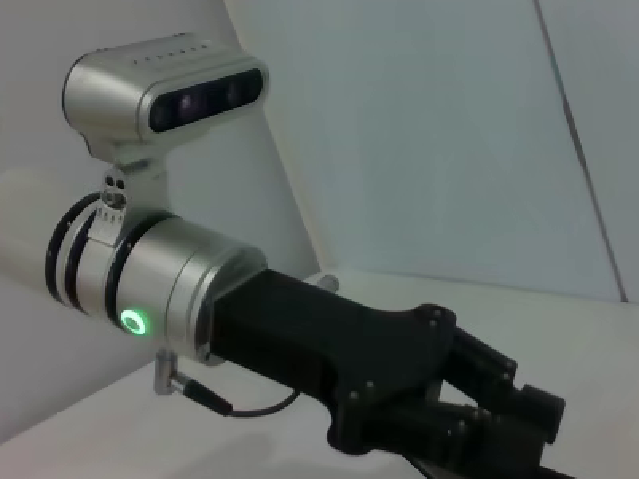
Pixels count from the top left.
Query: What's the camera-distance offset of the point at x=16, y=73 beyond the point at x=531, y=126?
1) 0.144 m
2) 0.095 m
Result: 1)
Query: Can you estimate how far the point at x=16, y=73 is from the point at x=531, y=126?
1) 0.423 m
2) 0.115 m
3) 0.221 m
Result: 1)
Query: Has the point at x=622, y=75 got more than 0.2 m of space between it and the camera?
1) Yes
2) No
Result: 1)
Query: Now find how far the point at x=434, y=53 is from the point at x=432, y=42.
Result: 0.009 m
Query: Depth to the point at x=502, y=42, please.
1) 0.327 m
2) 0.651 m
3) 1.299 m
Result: 2)
